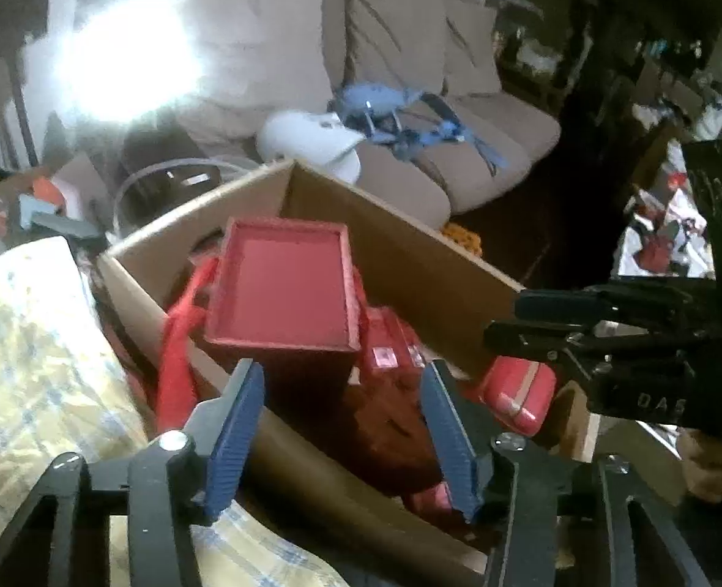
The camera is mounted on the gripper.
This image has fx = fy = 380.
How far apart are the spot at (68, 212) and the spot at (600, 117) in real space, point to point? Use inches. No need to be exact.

163

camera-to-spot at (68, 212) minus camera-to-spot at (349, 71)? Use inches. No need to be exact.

-21

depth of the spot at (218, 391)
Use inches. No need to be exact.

8

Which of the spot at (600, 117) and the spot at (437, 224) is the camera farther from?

spot at (600, 117)

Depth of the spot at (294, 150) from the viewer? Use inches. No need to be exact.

26

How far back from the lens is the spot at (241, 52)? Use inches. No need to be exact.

27

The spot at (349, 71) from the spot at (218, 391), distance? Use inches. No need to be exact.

44

